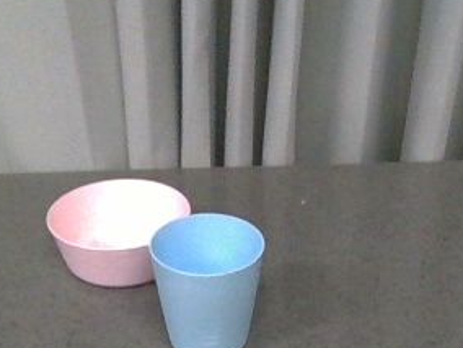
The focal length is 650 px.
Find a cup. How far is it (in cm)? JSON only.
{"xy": [207, 255], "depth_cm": 46.9}
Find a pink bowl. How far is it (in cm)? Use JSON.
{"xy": [103, 224], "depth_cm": 58.3}
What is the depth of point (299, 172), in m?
0.700
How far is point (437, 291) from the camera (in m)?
0.514
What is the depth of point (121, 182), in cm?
58.8
